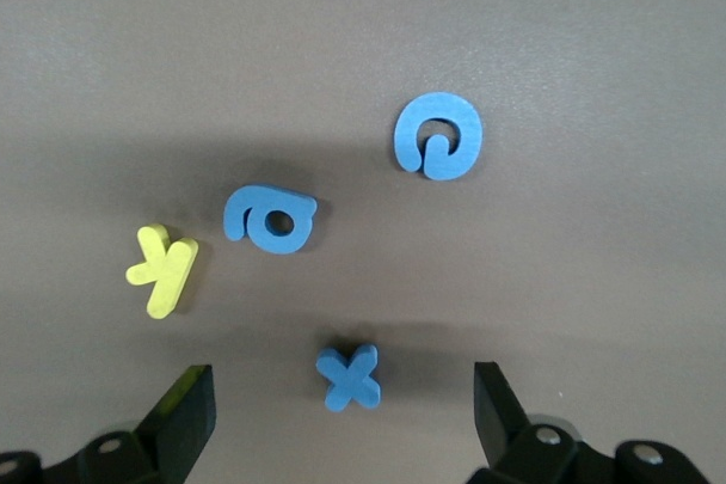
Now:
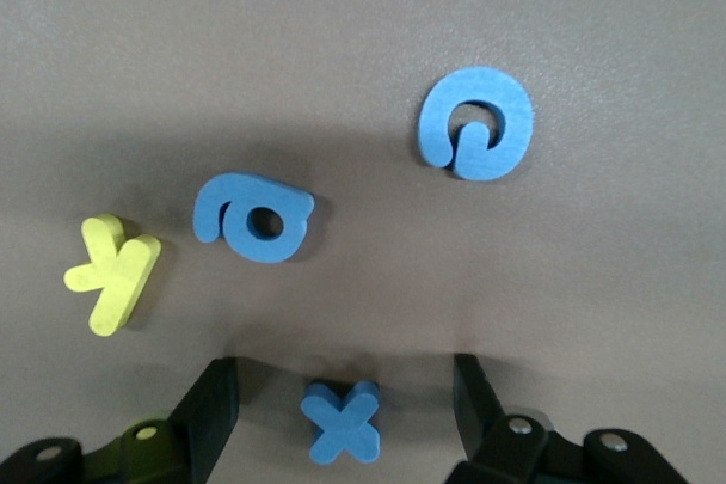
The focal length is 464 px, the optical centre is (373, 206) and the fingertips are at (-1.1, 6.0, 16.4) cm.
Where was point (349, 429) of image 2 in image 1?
[355, 381]
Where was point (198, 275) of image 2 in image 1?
[229, 266]
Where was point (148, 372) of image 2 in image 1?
[193, 346]
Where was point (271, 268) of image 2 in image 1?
[286, 258]
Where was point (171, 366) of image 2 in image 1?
[211, 341]
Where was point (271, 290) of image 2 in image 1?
[287, 276]
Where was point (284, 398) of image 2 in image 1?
[302, 360]
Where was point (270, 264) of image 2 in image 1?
[285, 255]
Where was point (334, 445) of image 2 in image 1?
[344, 395]
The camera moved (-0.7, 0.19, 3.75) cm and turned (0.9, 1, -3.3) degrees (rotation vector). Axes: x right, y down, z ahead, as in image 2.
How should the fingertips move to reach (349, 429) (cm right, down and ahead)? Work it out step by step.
Match in image 1: (355, 381)
Lens distortion: small
Corrected for the turn = (355, 381) rotated by (-0.9, -1, 3.3) degrees = (336, 388)
Shift in y = 388 - 429 = -41 px
Pixels from centre = 388 - 206 = 182 px
Depth = (focal length * move down - pixels from centre * move ahead) / shift = (464 * 0.19 - 182 * 3.75) / (-41) = (88.16 - 682.5) / (-41) = -594.34 / (-41) = 14.5 cm
Right of the camera = (x - centre x) * depth / focal length = (349 - 373) * 14.5 / 464 = -0.8 cm
Down from the camera = (y - centre y) * depth / focal length = (429 - 206) * 14.5 / 464 = 7.0 cm
Offset = (right, down, depth) - fingertips = (-0.8, 7.0, 14.5) - (-1.1, 6.0, 16.4) = (0.3, 1.0, -1.9) cm
Between the fingers? yes
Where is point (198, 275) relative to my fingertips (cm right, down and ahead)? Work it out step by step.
Match in image 1: (229, 266)
Lens distortion: small
Corrected for the turn = (229, 266) rotated by (-0.9, -1, 3.3) degrees = (216, 265)
Shift in x = 216 - 198 = 18 px
Pixels from centre = 216 - 373 = -157 px
Depth = (focal length * move right - pixels from centre * move ahead) / shift = (464 * (-0.7) - (-157) * 3.75) / 18 = (-324.8 - (-588.75)) / 18 = 263.95 / 18 = 14.7 cm
Right of the camera = (x - centre x) * depth / focal length = (198 - 373) * 14.7 / 464 = -5.5 cm
Down from the camera = (y - centre y) * depth / focal length = (275 - 206) * 14.7 / 464 = 2.2 cm
Offset = (right, down, depth) - fingertips = (-5.5, 2.2, 14.7) - (-1.1, 6.0, 16.4) = (-4.4, -3.8, -1.7) cm
Between the fingers? no
